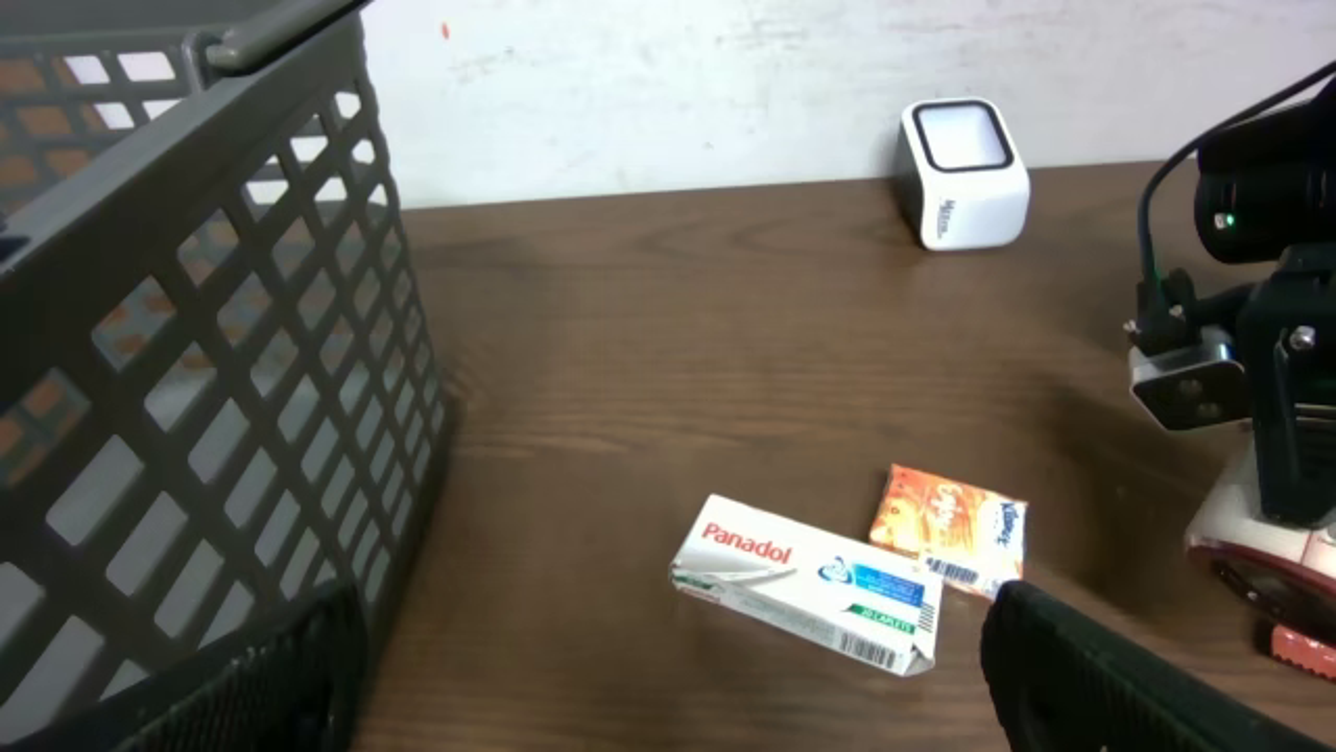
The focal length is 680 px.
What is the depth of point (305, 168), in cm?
24.0
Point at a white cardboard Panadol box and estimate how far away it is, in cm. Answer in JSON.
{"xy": [823, 585], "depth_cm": 33.2}
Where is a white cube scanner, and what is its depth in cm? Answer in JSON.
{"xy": [957, 170], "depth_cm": 54.1}
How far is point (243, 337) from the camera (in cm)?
21.9
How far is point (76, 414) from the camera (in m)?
0.159
